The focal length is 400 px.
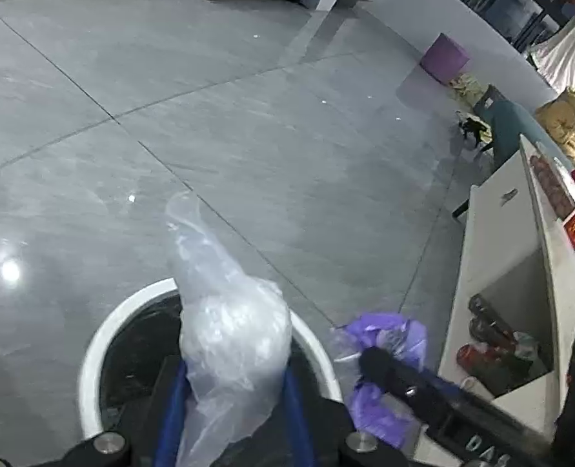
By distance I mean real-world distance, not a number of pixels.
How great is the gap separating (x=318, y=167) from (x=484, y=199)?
54.9 cm

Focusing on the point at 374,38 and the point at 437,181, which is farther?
the point at 374,38

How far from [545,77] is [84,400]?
4.022 metres

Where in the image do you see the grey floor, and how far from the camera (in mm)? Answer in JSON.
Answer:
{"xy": [177, 101], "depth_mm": 1007}

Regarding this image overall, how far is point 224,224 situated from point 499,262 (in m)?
0.637

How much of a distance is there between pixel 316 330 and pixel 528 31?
3714mm

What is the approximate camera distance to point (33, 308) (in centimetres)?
50.8

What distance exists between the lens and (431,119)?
2.099 meters

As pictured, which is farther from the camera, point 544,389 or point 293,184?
point 293,184

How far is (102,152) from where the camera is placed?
0.766m

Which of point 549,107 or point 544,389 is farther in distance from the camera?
point 549,107

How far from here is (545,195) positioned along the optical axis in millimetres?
818

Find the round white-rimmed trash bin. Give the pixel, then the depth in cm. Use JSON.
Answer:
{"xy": [106, 346], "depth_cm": 29.4}

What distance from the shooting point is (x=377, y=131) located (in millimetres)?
1550

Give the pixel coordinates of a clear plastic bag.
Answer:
[225, 327]

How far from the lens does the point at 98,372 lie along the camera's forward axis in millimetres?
278

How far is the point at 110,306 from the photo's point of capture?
582 millimetres

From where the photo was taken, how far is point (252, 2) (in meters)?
1.911

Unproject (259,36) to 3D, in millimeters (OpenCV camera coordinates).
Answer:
(-102, -878, 1603)

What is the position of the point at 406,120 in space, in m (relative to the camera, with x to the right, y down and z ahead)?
(0.603, -0.564, 1.858)
